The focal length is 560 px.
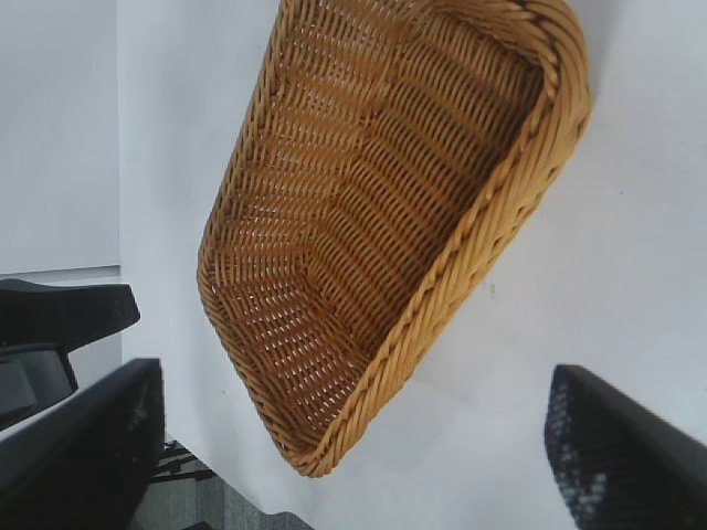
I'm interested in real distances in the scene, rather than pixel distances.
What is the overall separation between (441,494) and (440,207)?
6.72 inches

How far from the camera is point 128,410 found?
4.00 inches

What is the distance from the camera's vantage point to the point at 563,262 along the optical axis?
11.06 inches

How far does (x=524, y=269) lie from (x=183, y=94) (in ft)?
1.31

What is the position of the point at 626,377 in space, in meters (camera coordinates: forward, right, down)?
(0.261, 0.123, 0.057)

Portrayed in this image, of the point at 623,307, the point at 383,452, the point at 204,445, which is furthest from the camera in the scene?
the point at 204,445

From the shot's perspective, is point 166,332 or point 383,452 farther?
point 166,332

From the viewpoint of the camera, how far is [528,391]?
0.30 meters

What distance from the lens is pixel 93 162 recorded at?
0.69m

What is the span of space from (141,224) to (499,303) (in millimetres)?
460

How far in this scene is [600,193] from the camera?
268 mm

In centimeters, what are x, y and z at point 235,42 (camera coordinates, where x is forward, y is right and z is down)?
(48.7, -10.4, -18.0)

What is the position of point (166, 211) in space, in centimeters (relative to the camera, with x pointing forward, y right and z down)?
(59.0, -19.8, -4.3)

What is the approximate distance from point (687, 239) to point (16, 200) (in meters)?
0.67

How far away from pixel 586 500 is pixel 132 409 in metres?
0.08

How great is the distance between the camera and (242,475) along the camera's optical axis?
0.50m

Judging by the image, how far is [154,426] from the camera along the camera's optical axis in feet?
0.37

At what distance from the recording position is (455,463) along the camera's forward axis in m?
0.33

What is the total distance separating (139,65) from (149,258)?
21.3 centimetres

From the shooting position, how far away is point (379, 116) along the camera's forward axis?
361mm

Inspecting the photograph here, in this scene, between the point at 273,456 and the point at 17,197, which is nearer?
the point at 273,456

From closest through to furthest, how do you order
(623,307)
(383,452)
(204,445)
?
(623,307) < (383,452) < (204,445)

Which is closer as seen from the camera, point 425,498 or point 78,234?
point 425,498
